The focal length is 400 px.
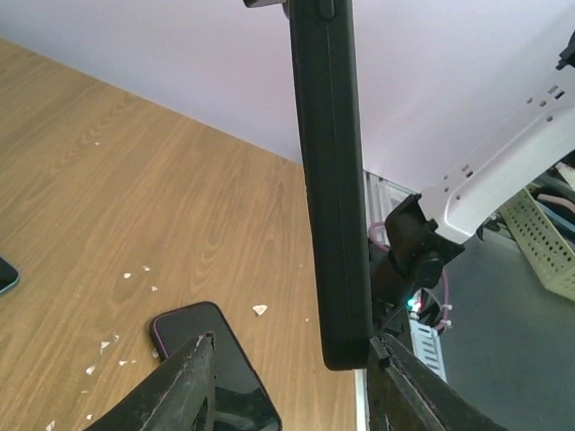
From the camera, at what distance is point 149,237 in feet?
1.52

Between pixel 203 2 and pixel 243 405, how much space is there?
579 mm

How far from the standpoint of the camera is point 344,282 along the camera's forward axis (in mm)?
86

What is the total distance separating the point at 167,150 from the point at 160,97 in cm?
18.9

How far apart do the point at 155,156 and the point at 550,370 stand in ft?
2.18

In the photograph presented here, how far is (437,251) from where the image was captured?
45.2 centimetres

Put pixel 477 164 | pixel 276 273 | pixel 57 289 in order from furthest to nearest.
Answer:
1. pixel 276 273
2. pixel 477 164
3. pixel 57 289

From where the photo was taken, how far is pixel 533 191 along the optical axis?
35.04 inches

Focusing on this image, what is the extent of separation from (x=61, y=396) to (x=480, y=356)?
0.51m

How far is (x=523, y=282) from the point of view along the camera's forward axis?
29.01 inches

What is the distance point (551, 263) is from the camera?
73.3cm

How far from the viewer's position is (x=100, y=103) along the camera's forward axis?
1.994 feet

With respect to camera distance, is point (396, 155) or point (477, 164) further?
point (396, 155)

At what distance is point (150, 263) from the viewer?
1.437 ft

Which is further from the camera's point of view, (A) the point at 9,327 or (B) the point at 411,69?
(B) the point at 411,69

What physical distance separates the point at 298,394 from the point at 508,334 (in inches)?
15.34

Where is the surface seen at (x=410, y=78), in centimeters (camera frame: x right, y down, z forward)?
(20.9, -23.3, 67.0)

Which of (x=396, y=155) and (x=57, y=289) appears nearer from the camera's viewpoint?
(x=57, y=289)

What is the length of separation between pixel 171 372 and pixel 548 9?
0.73 meters

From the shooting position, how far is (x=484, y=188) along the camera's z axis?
406 millimetres

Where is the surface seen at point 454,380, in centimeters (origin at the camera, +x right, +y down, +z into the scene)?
(21.1, 20.8, 49.7)

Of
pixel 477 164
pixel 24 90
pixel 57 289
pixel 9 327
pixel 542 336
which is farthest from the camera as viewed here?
pixel 542 336

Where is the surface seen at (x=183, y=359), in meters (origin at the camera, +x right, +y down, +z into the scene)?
(-0.020, 0.028, 0.077)
